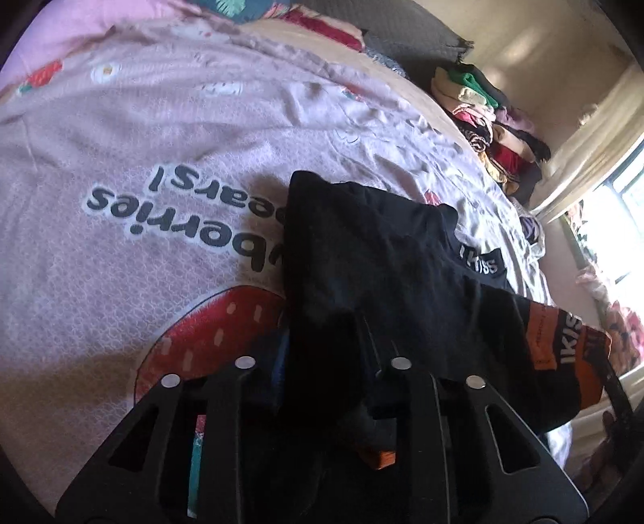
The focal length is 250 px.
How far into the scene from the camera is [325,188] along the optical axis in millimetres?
157

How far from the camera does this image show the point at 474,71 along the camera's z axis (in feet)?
3.23

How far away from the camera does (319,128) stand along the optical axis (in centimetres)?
23.1

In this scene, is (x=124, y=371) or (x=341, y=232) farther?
(x=341, y=232)

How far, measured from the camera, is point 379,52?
4.011ft

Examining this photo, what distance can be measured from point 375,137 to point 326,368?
286 millimetres

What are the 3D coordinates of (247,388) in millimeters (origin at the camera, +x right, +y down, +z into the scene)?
(-24, 43, 70)

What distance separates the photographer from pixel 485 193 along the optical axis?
0.47m

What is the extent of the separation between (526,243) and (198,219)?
76.7 cm

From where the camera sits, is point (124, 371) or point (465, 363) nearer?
point (124, 371)

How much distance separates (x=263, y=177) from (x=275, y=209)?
2.7 centimetres

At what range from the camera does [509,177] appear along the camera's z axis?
133.2cm

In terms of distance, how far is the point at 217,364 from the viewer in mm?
96

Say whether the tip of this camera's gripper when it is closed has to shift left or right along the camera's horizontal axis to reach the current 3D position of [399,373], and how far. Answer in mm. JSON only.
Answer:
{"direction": "right", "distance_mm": 27}

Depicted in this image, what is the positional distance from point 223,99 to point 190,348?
204mm

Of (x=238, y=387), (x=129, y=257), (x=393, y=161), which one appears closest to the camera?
(x=238, y=387)

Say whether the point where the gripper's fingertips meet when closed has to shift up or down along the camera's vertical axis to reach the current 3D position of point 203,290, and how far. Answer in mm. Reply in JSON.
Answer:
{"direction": "up", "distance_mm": 19}

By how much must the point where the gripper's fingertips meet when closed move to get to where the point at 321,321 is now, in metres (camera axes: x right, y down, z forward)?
(0.000, -0.003, -0.009)

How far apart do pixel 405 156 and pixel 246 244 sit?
0.905 ft

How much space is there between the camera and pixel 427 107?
852mm

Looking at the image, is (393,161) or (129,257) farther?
(393,161)

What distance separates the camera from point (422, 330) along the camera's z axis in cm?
14.2

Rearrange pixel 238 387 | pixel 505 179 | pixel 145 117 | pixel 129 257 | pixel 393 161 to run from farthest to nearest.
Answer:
pixel 505 179, pixel 393 161, pixel 145 117, pixel 129 257, pixel 238 387

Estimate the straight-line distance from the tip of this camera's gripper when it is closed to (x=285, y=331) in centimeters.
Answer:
3.1

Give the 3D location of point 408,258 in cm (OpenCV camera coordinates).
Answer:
(6.0, 0.1, 16.5)

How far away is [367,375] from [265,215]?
0.11 m

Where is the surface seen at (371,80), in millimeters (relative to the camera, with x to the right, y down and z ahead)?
(91, -324, 365)
